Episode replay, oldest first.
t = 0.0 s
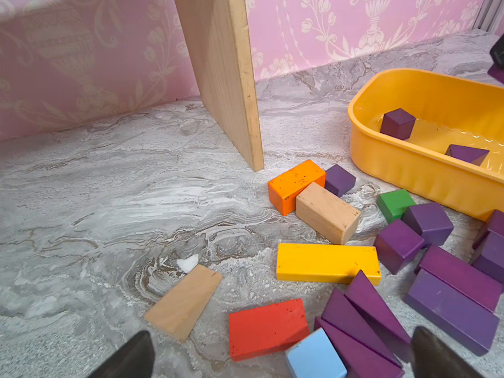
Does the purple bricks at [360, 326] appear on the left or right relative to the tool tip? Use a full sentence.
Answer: To line up with the purple bricks at [360, 326], the gripper must shift right.
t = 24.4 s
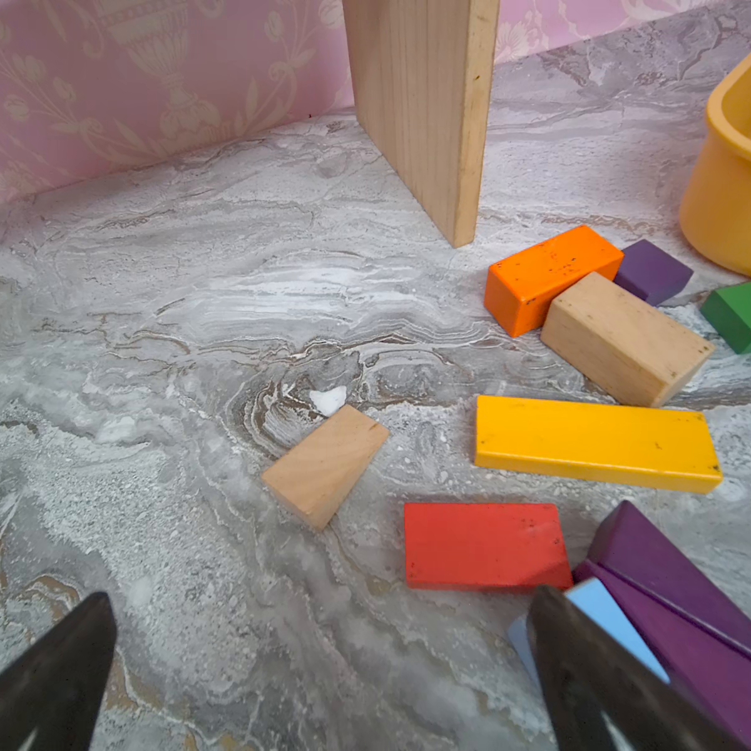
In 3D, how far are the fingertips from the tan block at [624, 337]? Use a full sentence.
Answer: The tan block at [624, 337] lies roughly 17.4 cm from the fingertips.
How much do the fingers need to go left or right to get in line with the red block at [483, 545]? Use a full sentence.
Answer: The left-right offset of the red block at [483, 545] with respect to the end effector is 6.3 cm right.
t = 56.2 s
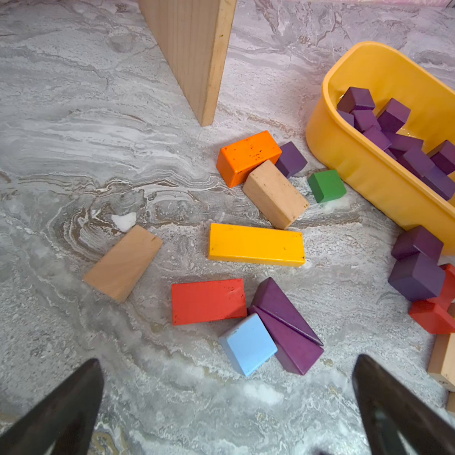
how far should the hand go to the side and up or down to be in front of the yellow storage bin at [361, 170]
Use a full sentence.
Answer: Pointing the fingers straight at the yellow storage bin at [361, 170] calls for a shift of 13.8 cm right and 1.4 cm up.
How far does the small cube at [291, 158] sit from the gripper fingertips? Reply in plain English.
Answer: Distance from the fingertips to the small cube at [291, 158]: 23.0 cm.
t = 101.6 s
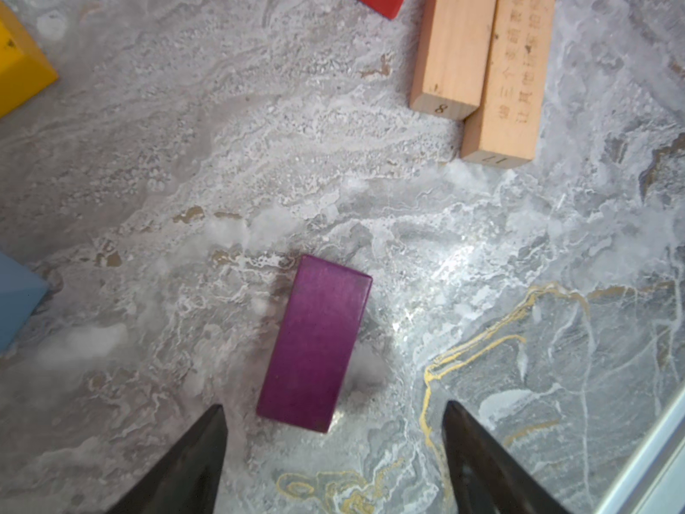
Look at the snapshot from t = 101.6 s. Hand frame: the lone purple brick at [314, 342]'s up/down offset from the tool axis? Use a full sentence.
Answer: Aligning the fingers with the lone purple brick at [314, 342], as seen in the wrist camera, takes a vertical move of 1.1 cm up.
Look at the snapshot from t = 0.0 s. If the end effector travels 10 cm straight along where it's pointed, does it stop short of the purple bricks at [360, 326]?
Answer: No.
